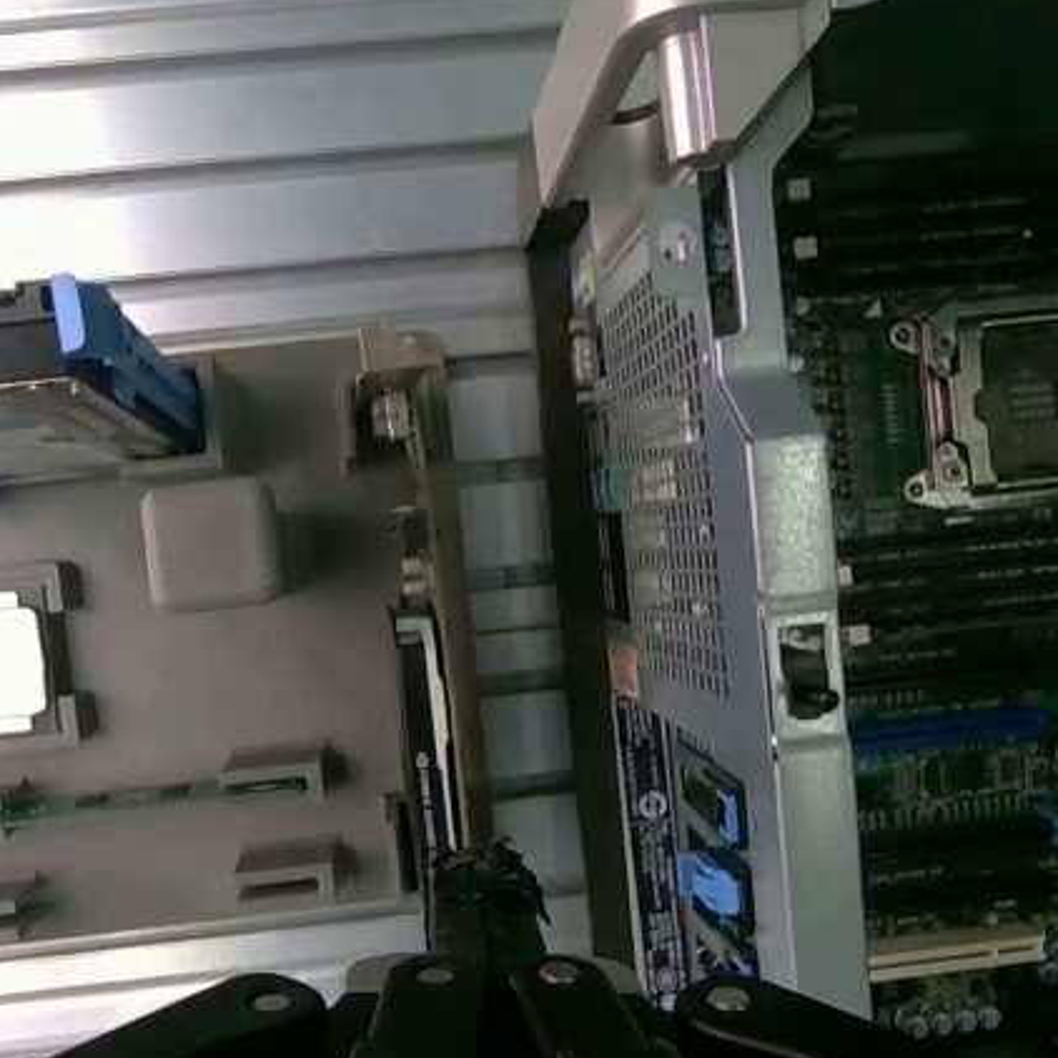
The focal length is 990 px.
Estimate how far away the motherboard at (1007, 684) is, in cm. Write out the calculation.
Actual size: about 31.1 cm
Endpoints: (1007, 154), (1007, 1004)
Size in pixels = 1004 - 154 = 850 px
Distance from the camera = focal length * actual size / size in pixels = 990 * 31.1 / 850 = 36.2 cm
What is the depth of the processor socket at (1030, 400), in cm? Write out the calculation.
Actual size: about 7.4 cm
Endpoints: (1022, 300), (1040, 502)
Size in pixels = sqrt((1040 - 1022)^2 + (502 - 300)^2) = 203 px
Distance from the camera = focal length * actual size / size in pixels = 990 * 7.4 / 203 = 36.1 cm
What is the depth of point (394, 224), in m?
0.364
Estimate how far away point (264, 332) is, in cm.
36.4
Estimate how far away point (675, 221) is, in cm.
21.6
